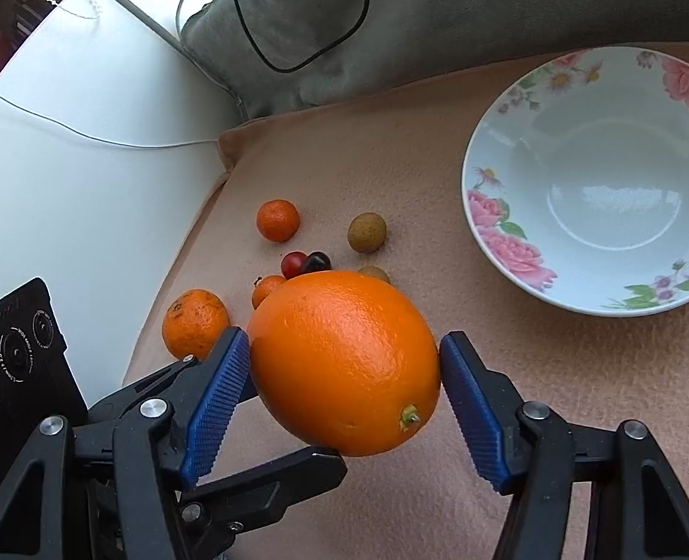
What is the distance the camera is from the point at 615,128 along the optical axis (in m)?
0.167

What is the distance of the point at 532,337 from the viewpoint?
0.169m

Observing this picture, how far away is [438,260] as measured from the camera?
9.02 inches

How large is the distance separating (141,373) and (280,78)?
16.71 inches

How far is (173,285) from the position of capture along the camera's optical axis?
476mm

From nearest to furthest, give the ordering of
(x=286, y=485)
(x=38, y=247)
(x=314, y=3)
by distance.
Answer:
(x=286, y=485) → (x=314, y=3) → (x=38, y=247)

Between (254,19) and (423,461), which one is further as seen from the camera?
(254,19)

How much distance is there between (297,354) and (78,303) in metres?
0.456

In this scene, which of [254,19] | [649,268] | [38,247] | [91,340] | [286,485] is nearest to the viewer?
[286,485]

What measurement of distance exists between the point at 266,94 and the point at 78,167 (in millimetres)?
275

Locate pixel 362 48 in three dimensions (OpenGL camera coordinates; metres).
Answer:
(0.017, 0.205, -0.283)

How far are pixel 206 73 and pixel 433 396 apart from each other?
0.519 m

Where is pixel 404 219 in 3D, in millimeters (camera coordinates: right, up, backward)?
(43, 43, -262)

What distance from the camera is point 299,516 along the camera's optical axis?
0.654 ft

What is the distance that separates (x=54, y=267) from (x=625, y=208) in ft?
1.875

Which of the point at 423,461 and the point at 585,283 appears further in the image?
the point at 423,461

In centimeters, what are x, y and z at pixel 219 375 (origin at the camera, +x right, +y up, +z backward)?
(-3.3, -2.6, -9.3)

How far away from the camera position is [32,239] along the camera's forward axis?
0.344 metres

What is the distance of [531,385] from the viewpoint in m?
0.158

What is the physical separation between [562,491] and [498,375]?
0.042 meters

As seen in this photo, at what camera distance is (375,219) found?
0.256m

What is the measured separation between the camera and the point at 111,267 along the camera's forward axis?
1.418 ft

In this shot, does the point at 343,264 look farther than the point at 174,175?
No
